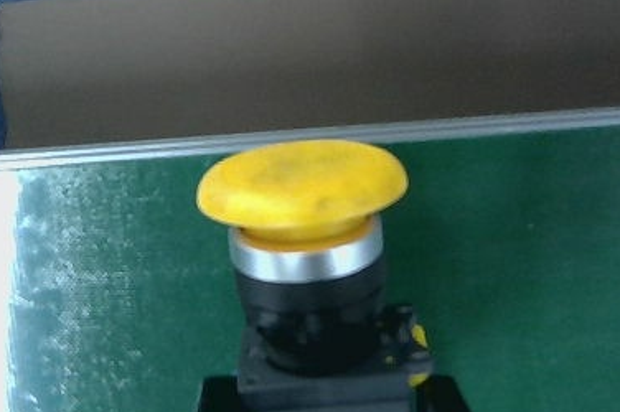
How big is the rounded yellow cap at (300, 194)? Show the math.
Real size ≈ 4.0 cm
Edges: (197, 194), (401, 194)
Apparent size = 401 - 197 = 204 px
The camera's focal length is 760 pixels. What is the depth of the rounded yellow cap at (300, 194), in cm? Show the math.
Depth = focal length × real size / apparent size = 760 × 4.0 / 204 = 14.9 cm
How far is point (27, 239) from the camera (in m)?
0.174
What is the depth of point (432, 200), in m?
0.172
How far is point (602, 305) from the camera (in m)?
0.176
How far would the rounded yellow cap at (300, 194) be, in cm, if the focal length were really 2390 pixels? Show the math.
Depth = focal length × real size / apparent size = 2390 × 4.0 / 204 = 46.9 cm
